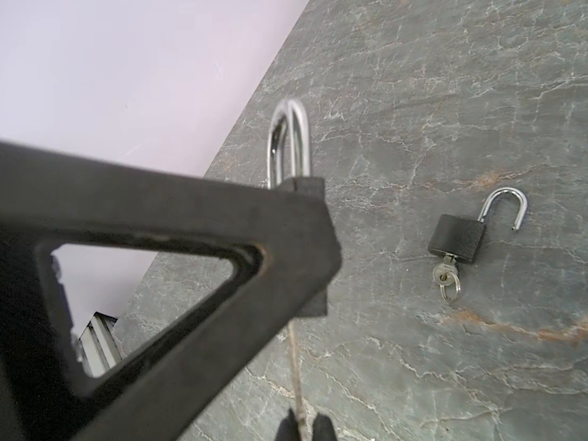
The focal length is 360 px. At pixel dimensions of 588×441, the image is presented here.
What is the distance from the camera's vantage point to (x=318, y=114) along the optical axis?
448mm

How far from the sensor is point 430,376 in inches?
9.07

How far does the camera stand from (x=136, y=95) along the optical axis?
546 millimetres

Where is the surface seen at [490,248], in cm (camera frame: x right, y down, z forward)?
(13.7, 1.9, 24.4)

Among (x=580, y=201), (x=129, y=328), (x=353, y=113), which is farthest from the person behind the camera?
(x=129, y=328)

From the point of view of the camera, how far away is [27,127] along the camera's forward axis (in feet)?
1.58

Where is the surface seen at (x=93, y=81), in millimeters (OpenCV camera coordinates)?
(-279, -180, 511)

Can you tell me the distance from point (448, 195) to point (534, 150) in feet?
0.21

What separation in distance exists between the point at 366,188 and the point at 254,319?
0.29 metres

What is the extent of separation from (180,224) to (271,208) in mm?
17

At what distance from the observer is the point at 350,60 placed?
45.6cm

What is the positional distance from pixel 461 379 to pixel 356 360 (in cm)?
7.7

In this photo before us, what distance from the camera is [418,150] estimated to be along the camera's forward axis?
1.057ft

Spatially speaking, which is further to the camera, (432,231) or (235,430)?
(235,430)

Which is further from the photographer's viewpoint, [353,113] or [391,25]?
[391,25]

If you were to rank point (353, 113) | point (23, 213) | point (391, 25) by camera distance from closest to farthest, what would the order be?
point (23, 213)
point (353, 113)
point (391, 25)

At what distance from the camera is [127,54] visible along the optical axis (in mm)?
529

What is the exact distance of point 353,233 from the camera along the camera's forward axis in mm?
327

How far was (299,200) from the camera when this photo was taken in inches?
2.78

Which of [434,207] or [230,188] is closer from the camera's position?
[230,188]

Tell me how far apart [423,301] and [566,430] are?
0.10 metres

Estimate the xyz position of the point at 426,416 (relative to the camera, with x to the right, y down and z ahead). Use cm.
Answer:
(8.5, 11.8, 22.1)
